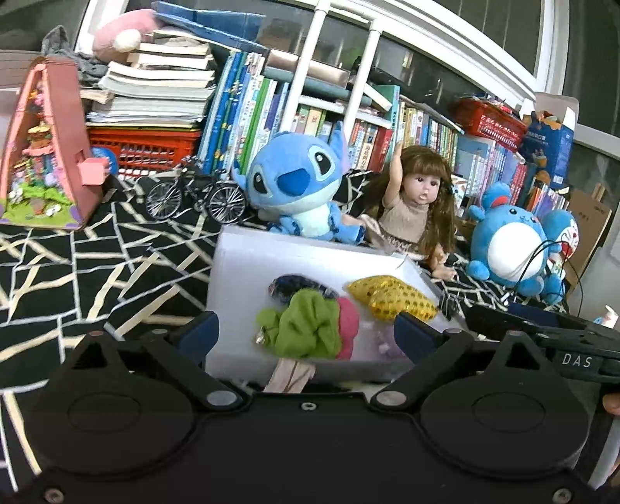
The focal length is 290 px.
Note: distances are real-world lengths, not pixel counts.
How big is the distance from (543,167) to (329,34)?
0.744 m

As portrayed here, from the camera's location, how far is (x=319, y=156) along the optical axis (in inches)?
15.96

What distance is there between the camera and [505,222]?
1.726 ft

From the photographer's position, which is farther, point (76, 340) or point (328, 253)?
point (328, 253)

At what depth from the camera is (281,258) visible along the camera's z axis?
396 millimetres

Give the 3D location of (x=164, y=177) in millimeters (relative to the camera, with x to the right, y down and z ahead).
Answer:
(-232, -108, 418)

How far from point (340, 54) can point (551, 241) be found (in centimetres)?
74.2

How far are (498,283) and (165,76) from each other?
768 millimetres

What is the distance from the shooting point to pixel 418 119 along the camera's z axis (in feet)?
1.936

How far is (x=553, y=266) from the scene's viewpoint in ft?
1.850

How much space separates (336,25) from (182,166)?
0.578 metres

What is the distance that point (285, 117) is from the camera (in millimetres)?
470

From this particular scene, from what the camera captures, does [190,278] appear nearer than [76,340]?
No

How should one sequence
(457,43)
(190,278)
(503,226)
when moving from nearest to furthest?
(190,278), (503,226), (457,43)

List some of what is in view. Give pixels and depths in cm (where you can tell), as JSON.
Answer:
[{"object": "pink toy house", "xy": [47, 155]}, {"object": "green scrunchie", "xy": [310, 330], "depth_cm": 21.8}, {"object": "round blue plush", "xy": [512, 248], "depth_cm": 50.2}, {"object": "binder clip", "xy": [450, 306], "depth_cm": 34.2}, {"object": "model bicycle", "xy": [194, 194], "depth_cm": 44.6}, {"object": "long-haired doll", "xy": [415, 209], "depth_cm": 50.8}]

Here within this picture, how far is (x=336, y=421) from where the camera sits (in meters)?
0.052

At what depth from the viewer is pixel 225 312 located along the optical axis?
0.885 feet

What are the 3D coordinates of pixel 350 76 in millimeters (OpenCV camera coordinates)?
(85, -337, 509)
